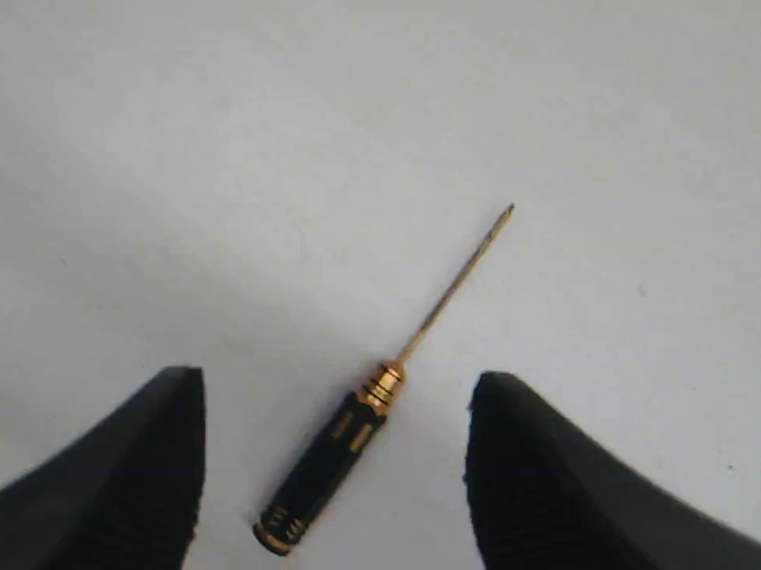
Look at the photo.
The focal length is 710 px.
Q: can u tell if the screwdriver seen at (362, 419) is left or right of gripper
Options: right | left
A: right
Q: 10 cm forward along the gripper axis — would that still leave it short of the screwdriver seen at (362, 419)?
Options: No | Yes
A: Yes
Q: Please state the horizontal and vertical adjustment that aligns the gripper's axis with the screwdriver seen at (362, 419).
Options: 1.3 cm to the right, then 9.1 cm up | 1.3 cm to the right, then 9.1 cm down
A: 1.3 cm to the right, then 9.1 cm down
